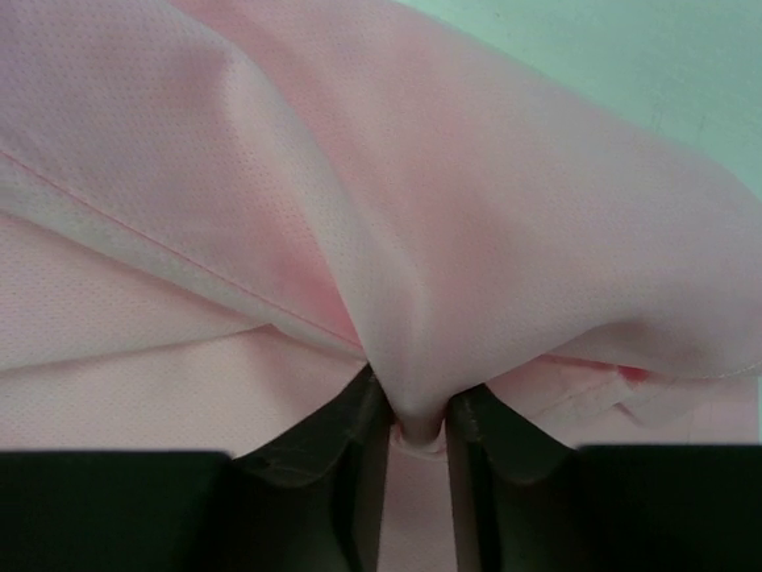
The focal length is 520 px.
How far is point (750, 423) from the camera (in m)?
0.171
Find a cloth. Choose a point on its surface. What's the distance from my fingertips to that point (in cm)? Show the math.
Where the fingertips would meet: pixel (416, 368), depth: about 14.9 cm
Cloth: pixel (273, 186), depth: about 12.5 cm
Ahead = object depth - fingertip depth = 12.5 - 14.9 = -2.4 cm
Right of the fingertips: about -3.5 cm
Down from the fingertips: about -4.7 cm
Straight-line distance = sqrt(ahead^2 + right^2 + down^2) = sqrt((-2.4)^2 + (-3.5)^2 + (-4.7)^2) = 6.3 cm
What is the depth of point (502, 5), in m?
0.153
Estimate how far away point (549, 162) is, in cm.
12.7
